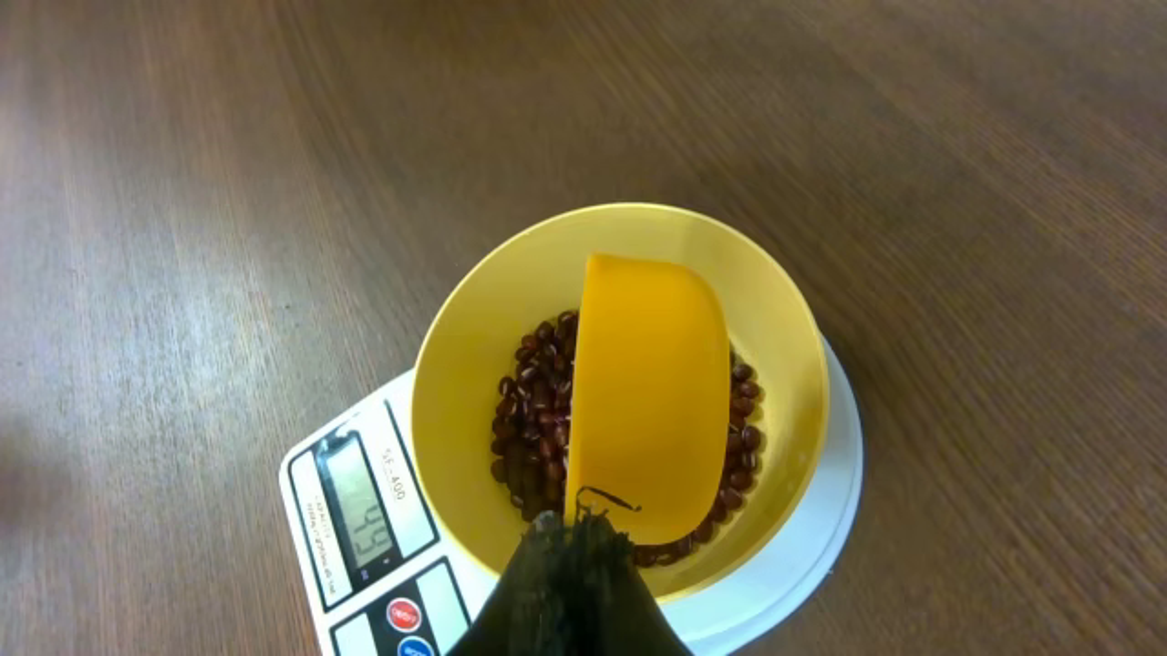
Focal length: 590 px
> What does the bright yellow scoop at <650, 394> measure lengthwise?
6.0 centimeters
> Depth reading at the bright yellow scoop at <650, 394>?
12.2 centimeters
